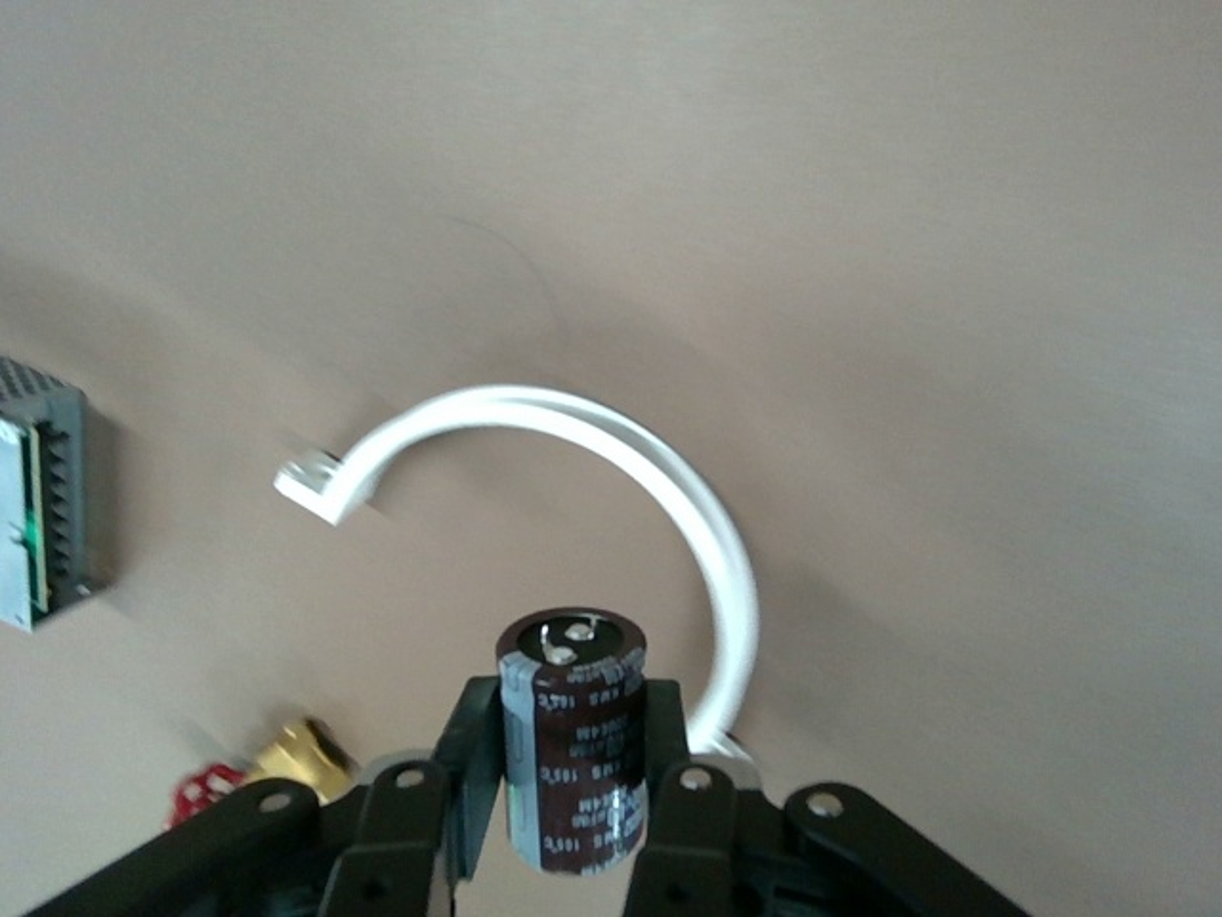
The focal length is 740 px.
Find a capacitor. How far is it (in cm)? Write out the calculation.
Location: (573, 736)
Endpoints: (571, 608), (571, 874)
Apparent span = 874 - 608 = 266 px
Real span ~ 5.2 cm
Depth = focal length * real span / apparent span = 740 * 5.2 / 266 = 14.5 cm
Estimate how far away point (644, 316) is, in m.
0.234
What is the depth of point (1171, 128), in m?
0.184
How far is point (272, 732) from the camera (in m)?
0.345
